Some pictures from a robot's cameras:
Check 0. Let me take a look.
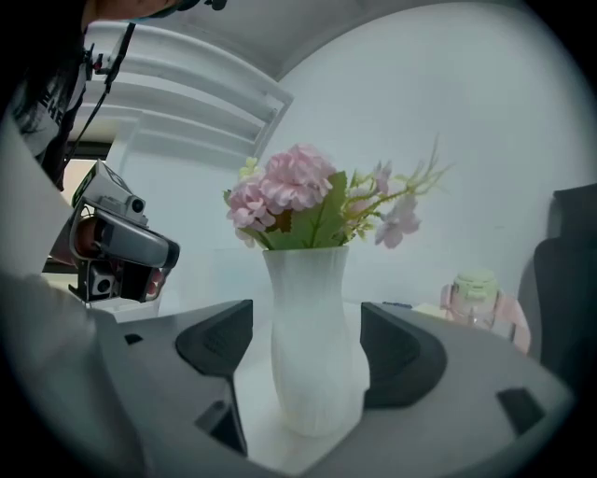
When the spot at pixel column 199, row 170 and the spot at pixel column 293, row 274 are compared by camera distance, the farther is the spot at pixel column 199, row 170.
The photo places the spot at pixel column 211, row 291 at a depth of 51.3 cm.
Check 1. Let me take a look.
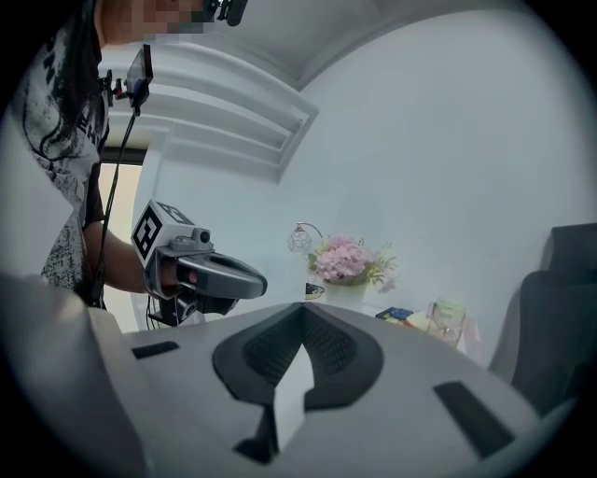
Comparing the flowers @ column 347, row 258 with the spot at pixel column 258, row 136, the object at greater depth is the spot at pixel column 258, row 136.
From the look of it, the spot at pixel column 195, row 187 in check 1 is 79.9 cm from the camera.
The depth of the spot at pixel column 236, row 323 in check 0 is 7.0 cm.
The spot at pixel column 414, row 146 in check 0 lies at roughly 35.1 cm from the camera.
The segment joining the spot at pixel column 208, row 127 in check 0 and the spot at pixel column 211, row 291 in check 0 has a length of 118.8 cm.
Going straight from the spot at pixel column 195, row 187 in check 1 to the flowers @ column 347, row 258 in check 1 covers 105.8 cm.
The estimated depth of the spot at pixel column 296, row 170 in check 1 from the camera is 102.8 cm.
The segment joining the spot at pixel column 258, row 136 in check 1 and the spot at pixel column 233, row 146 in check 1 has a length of 26.4 cm.
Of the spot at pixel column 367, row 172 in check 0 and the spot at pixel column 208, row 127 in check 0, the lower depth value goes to the spot at pixel column 367, row 172 in check 0.
